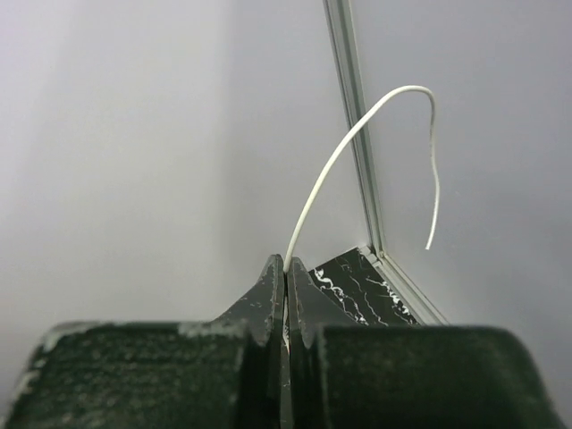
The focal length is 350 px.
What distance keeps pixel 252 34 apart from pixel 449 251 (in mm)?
476

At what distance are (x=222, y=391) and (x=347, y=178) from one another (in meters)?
0.75

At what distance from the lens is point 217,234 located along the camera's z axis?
28.41 inches

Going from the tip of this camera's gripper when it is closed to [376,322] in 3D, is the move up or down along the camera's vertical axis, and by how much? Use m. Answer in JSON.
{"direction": "down", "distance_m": 0.203}

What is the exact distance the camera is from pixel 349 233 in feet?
2.86

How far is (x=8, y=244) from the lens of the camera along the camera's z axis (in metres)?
0.57

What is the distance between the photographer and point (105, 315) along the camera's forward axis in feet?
2.40

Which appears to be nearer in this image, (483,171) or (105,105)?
(483,171)

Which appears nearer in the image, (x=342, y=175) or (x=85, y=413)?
(x=85, y=413)

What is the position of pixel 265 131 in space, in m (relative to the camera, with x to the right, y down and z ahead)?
(-0.042, -0.155, 0.628)

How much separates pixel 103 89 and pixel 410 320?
69.3cm

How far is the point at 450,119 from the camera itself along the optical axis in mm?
443

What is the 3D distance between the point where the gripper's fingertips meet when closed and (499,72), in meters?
0.34

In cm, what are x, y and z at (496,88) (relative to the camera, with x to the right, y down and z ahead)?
(21.4, -13.5, 35.8)

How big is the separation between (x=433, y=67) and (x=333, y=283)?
54.7cm

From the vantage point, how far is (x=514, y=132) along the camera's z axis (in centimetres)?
36.3

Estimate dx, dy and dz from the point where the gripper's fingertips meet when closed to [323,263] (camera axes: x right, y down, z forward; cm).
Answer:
(8.8, 9.6, 75.2)

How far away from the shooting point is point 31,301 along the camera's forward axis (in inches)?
25.49

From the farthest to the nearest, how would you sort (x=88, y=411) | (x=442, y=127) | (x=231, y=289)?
(x=231, y=289)
(x=442, y=127)
(x=88, y=411)

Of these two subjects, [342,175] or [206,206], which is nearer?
[206,206]

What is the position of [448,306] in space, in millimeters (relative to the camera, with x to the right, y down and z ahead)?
(321, 177, 704)

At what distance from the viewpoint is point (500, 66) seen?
344mm

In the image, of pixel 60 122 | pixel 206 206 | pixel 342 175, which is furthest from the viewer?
pixel 342 175

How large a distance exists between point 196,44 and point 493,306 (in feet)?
1.98

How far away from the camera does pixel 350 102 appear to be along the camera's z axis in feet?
2.08

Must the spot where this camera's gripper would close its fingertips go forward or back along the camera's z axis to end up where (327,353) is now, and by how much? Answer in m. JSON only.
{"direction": "back", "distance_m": 0.116}

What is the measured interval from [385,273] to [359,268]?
6.3 centimetres
